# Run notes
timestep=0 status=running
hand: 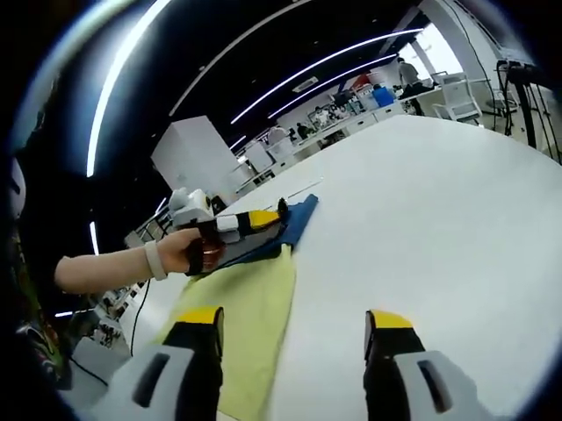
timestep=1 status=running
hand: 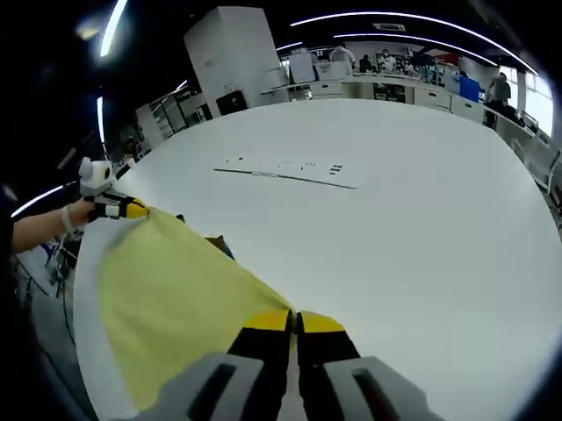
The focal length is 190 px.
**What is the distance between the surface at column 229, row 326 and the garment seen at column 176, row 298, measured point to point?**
0.2 ft

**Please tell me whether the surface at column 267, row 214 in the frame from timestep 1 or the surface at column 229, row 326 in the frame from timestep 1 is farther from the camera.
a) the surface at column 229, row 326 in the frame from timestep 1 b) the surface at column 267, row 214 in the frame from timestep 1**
b)

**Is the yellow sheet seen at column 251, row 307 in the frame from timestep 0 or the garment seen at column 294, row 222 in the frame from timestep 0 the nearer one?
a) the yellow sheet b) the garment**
a)

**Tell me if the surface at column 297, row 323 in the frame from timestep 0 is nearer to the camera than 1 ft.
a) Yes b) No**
a)

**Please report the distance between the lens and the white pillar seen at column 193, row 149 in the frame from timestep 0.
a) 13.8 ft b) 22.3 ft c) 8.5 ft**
c)

